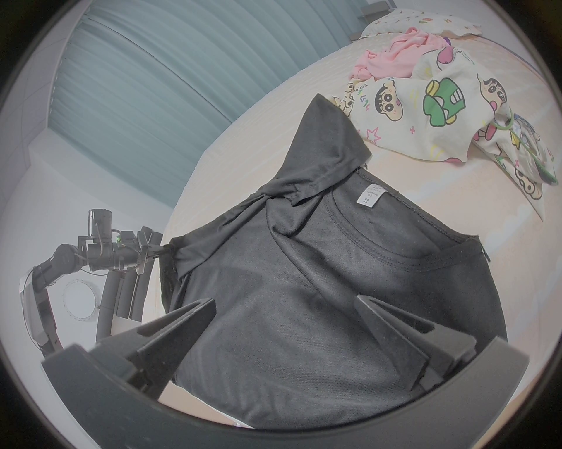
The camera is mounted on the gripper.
**Question:** Depth-wise, the spot at pixel x=186, y=168 or the spot at pixel x=352, y=218: which comes first? Use a full sentence.
**Answer:** Weighing the spot at pixel x=186, y=168 against the spot at pixel x=352, y=218 for camera distance, the nearer is the spot at pixel x=352, y=218.

**Question:** Need depth of the spot at pixel x=400, y=286 from the camera. Use a full sentence.
**Answer:** From the lens, the spot at pixel x=400, y=286 is about 3.8 inches away.

**Question:** How distant is the spot at pixel x=382, y=169 from the spot at pixel x=186, y=168? Use a full sentence.
**Answer:** The actual distance between the spot at pixel x=186, y=168 and the spot at pixel x=382, y=169 is close to 81.7 inches.

**Question:** Estimate the true distance between the spot at pixel x=324, y=227 and the spot at pixel x=352, y=218. Use a full sentence.
**Answer:** distance from the spot at pixel x=324, y=227 to the spot at pixel x=352, y=218 is roughly 1.3 inches

